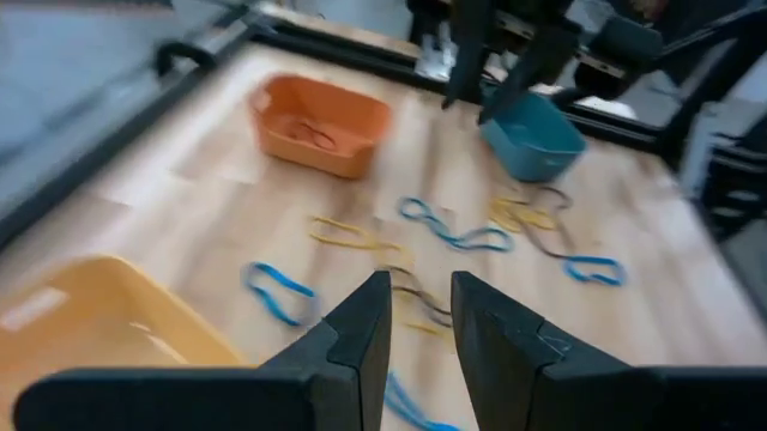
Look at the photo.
distance camera the yellow plastic tub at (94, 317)
10.8 inches
The orange basket at (320, 123): still ahead of the fingertips after they advance 9 inches in the direction they face?
yes
Shift needed to aim at the yellow plastic tub, excluding any forward motion?
8.6 inches left / 4.1 inches down
Which way is the orange basket at (320, 123) from the gripper, left or right?
left
